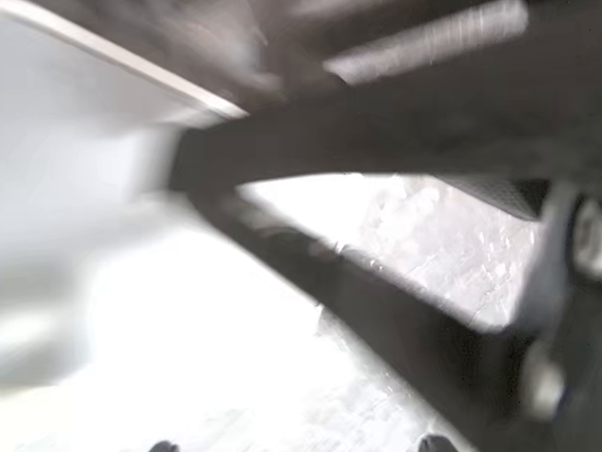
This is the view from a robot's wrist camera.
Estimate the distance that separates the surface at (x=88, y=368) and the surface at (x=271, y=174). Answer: I'd say 0.090 m.
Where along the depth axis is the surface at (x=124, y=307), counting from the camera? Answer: Somewhere near 0.130 m.
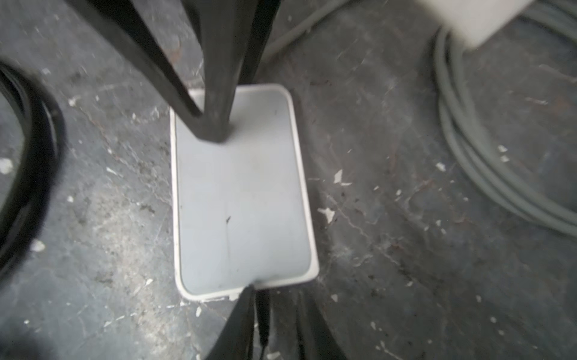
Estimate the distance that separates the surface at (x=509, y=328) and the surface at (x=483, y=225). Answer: I'd say 0.058 m.
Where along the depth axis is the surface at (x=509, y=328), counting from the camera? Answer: Somewhere near 0.125 m.
